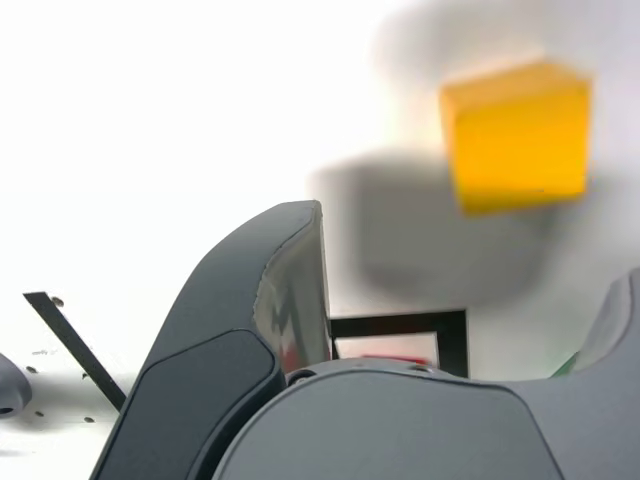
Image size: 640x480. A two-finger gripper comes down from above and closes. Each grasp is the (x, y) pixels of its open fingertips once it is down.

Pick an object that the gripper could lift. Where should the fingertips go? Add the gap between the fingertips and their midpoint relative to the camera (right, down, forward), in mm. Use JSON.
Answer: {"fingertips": [[405, 179], [613, 79]], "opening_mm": 78, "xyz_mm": [70, -41, 150]}

